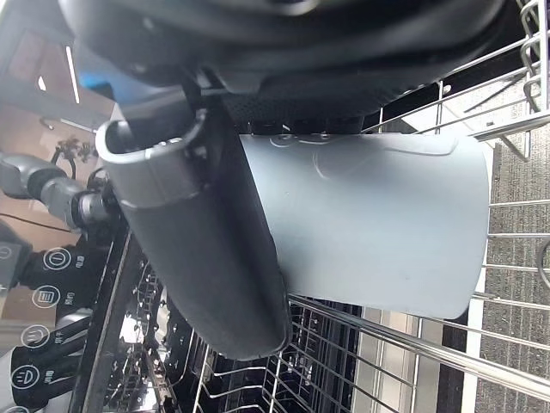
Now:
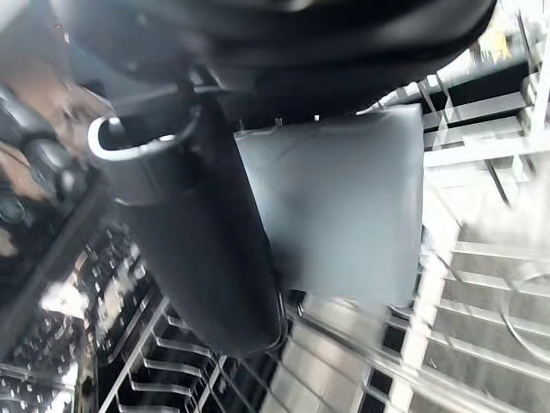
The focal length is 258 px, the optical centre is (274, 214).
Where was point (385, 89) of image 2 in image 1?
on the gripper
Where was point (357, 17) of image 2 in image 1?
on the gripper
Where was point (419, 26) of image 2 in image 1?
on the gripper
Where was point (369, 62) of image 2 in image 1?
on the gripper
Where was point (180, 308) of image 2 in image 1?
on the gripper
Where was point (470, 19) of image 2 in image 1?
on the gripper
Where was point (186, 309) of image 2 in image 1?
on the gripper
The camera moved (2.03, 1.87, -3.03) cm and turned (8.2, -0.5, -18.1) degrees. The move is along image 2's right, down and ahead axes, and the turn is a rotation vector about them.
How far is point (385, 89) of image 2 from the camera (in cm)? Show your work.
Match in image 1: it moves with the camera, so can't triangulate
Estimated depth ≈ 6.3 cm
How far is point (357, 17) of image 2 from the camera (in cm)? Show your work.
Match in image 1: it moves with the camera, so can't triangulate
Estimated depth ≈ 4.4 cm
